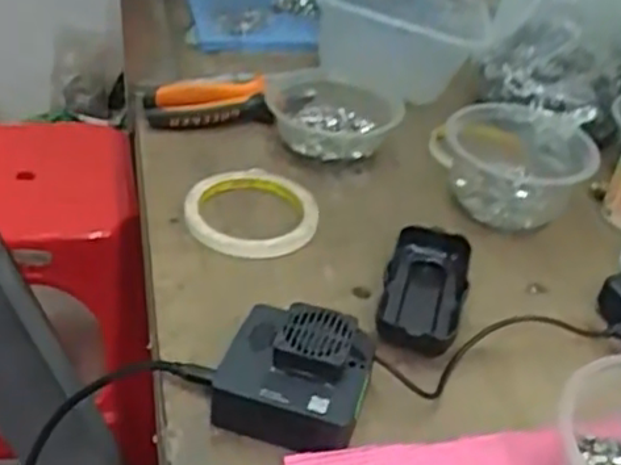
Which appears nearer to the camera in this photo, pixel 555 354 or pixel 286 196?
pixel 555 354

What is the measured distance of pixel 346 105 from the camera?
0.698 metres

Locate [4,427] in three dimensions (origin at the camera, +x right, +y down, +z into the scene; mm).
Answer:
(-353, 226, 914)

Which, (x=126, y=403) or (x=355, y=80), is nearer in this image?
(x=355, y=80)

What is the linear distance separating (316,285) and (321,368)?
104 millimetres

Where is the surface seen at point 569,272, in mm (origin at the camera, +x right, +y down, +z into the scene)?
(187, 29, 569)

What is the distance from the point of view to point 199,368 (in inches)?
17.85

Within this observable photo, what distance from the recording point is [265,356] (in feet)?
1.414

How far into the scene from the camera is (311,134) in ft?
2.117

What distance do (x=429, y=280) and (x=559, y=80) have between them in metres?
0.285

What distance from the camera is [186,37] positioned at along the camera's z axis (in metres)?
0.790

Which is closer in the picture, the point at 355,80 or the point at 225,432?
the point at 225,432

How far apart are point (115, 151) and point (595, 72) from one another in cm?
58.7

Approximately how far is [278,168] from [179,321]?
20.0cm

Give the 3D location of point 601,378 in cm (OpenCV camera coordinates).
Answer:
(14.8, 7.5, 40.1)

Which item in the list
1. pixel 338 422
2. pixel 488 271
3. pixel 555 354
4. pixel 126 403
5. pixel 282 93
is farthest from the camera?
pixel 126 403

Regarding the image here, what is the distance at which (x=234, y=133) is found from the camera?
673mm

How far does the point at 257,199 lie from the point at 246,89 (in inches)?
4.89

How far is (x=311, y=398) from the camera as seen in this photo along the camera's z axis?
412 mm

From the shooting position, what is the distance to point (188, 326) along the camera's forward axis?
492 millimetres

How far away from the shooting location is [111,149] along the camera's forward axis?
3.291 ft

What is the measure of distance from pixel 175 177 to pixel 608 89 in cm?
39.5

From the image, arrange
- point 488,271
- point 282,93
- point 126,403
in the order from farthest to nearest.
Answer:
point 126,403, point 282,93, point 488,271
